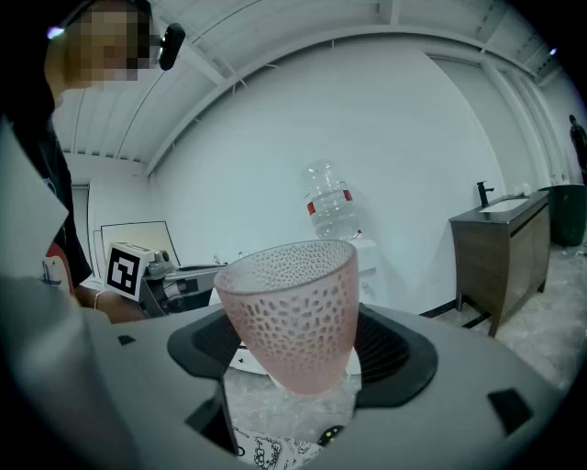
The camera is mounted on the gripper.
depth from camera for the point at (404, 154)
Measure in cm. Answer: 75.1
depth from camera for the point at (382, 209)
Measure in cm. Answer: 84.2
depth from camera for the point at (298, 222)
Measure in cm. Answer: 102.3
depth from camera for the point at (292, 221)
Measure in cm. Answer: 103.6
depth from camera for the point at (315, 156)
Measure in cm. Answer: 94.1
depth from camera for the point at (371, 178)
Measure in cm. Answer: 84.3
